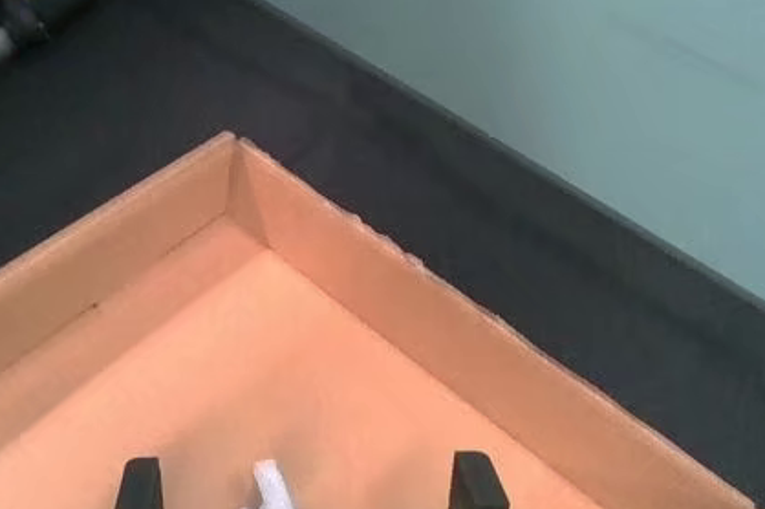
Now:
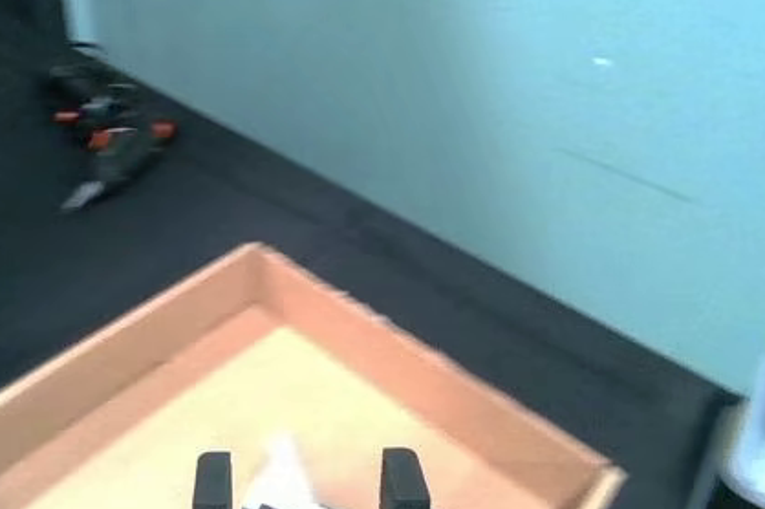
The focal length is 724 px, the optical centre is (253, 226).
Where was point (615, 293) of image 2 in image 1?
[639, 192]
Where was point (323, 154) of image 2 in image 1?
[303, 6]
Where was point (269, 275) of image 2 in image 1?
[252, 182]
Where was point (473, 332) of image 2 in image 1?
[527, 268]
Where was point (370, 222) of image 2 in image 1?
[386, 104]
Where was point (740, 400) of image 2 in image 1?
out of view
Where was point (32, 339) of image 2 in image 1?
out of view
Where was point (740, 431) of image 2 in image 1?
out of view
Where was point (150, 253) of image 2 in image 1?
[82, 138]
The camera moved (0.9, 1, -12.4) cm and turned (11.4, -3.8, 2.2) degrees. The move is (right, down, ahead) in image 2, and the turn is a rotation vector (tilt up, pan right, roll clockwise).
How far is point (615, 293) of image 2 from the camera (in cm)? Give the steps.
In image 1: (639, 192)
Lens distortion: small
Corrected for the turn = (639, 192) rotated by (-11.4, 3.8, -2.2) degrees = (708, 322)
Shift in x = 708 - 615 = 93 px
Pixels from centre = 708 - 253 = 455 px
Depth = (focal length × move right - pixels from centre × move ahead) / shift = (724 × 0.9 - 455 × (-12.4)) / 93 = (651.6 - (-5642)) / 93 = 6293.6 / 93 = 67.7 cm
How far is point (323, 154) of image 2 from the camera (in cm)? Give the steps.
In image 1: (303, 6)
Lens distortion: small
Corrected for the turn = (303, 6) rotated by (-11.4, 3.8, -2.2) degrees = (343, 153)
Shift in x = 343 - 323 = 20 px
Pixels from centre = 343 - 253 = 90 px
Depth = (focal length × move right - pixels from centre × move ahead) / shift = (724 × 0.9 - 90 × (-12.4)) / 20 = (651.6 - (-1116)) / 20 = 1767.6 / 20 = 88.4 cm
